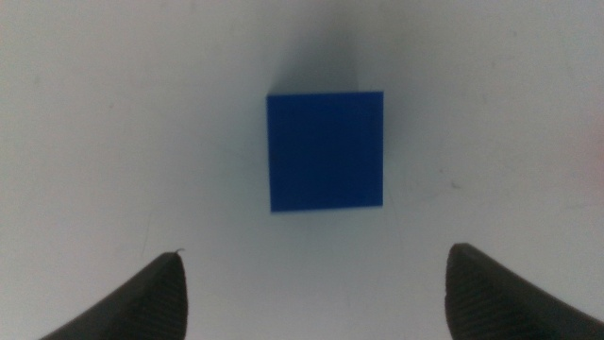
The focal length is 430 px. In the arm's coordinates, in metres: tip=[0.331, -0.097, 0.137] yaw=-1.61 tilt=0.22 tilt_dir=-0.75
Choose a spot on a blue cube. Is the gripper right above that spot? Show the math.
Blue cube: pixel (326, 152)
Spot straight below the gripper: (286, 207)
Offset right in the picture ~ 0.018 m
Offset up in the picture ~ 0.025 m
Picture right, in the arm's axes = (cos(yaw), sin(yaw)) = (cos(-1.61), sin(-1.61)) = (-0.039, -0.999)
Picture up, in the arm's axes = (-sin(yaw), cos(yaw)) = (0.999, -0.039)
Move = offset right * picture right + offset up * picture up = 0.018 * (-0.039, -0.999) + 0.025 * (0.999, -0.039) = (0.024, -0.019) m
Goal = tip + move = (0.331, -0.097) + (0.024, -0.019) = (0.355, -0.116) m
Distance to move = sqrt(0.024**2 + (-0.019)**2) = 0.031 m
Lined up (within 0.02 m)? 0.031 >= 0.02, so no
